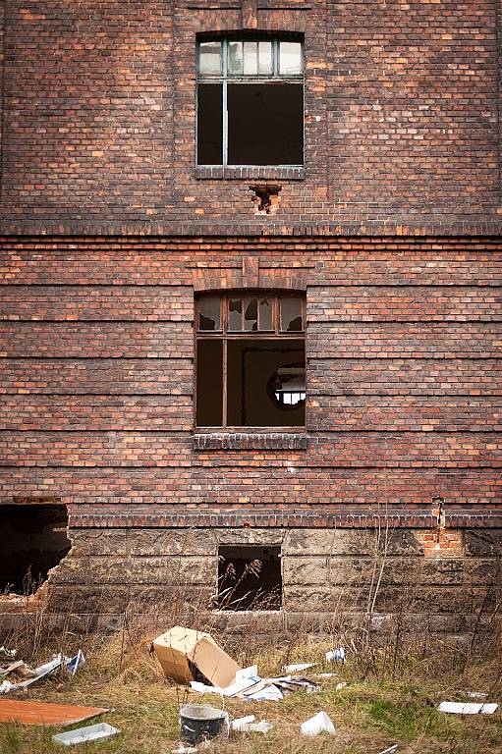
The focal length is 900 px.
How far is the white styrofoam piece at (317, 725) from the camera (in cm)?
709.0
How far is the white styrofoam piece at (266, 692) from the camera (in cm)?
808.6
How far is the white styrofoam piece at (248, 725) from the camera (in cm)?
718.4
